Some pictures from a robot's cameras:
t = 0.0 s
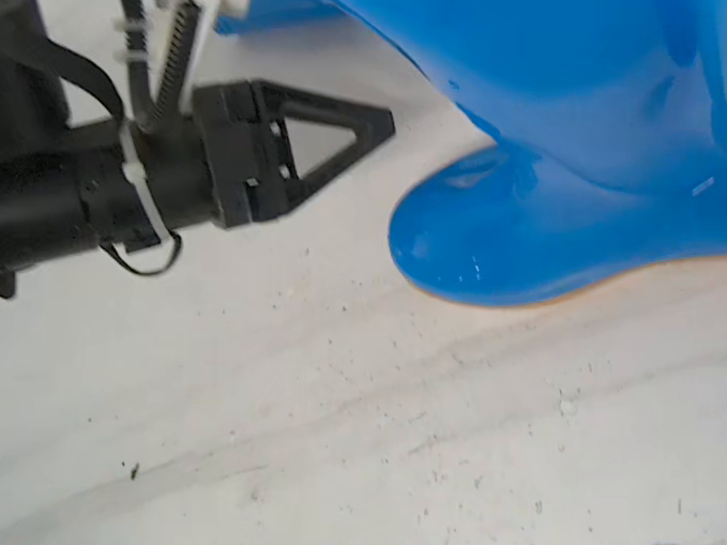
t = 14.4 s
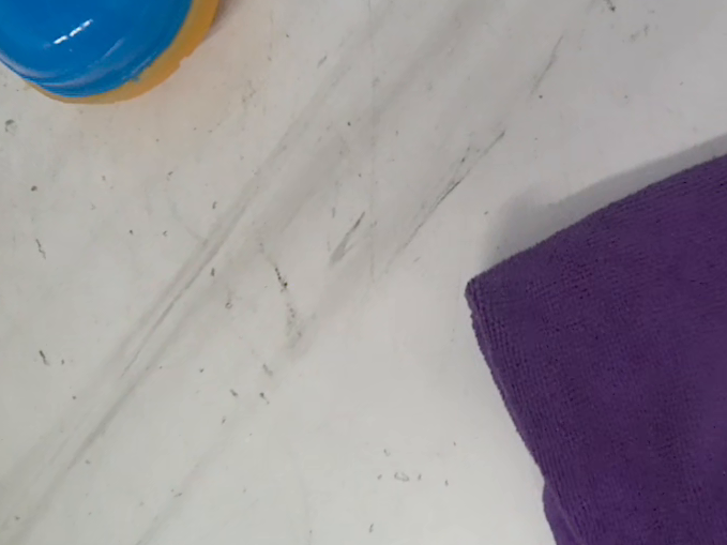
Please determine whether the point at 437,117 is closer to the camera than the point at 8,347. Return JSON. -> {"result": true}
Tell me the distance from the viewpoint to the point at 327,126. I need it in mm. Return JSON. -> {"result_mm": 214}
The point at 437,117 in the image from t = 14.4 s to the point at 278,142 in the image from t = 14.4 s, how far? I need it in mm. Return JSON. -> {"result_mm": 49}
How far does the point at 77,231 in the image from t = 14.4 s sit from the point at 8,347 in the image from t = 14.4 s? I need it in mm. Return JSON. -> {"result_mm": 42}
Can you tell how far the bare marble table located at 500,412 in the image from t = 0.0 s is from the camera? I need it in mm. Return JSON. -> {"result_mm": 385}
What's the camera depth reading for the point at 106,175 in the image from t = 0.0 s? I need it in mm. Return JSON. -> {"result_mm": 353}
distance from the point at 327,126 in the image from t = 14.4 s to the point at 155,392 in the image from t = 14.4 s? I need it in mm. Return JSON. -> {"result_mm": 92}
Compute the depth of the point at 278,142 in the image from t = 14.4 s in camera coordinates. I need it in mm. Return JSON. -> {"result_mm": 220}
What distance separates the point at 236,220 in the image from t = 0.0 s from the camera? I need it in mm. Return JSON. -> {"result_mm": 360}
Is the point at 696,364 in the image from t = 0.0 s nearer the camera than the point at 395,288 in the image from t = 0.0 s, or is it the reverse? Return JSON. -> {"result": "point at 696,364 in the image from t = 0.0 s"}
